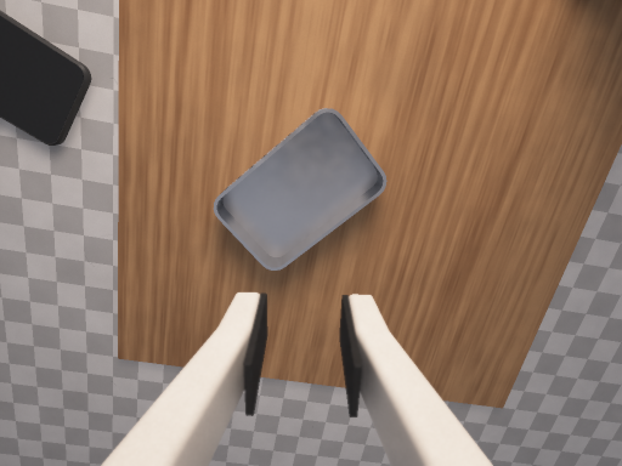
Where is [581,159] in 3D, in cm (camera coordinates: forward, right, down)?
(29.5, 22.1, -6.0)

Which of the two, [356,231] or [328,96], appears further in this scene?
[356,231]

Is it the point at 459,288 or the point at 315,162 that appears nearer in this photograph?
the point at 315,162

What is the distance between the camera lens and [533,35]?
0.264m

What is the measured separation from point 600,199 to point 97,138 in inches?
16.58

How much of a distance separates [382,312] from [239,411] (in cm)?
18.6

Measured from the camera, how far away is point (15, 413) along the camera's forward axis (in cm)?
37.3

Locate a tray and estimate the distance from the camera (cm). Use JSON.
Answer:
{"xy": [300, 191], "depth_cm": 29.6}

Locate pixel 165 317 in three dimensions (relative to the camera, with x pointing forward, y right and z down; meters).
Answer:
(0.336, -0.135, 0.079)

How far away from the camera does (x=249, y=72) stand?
26.8 centimetres

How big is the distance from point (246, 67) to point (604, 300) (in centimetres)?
38.5

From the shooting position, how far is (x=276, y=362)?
0.355 m

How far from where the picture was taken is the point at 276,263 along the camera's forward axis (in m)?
0.302

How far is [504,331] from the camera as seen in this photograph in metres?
0.349

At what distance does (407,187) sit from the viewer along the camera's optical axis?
0.983 feet

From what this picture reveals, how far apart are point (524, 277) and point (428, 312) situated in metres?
0.092

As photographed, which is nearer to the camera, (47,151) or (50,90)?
(50,90)

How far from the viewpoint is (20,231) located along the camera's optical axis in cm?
30.8
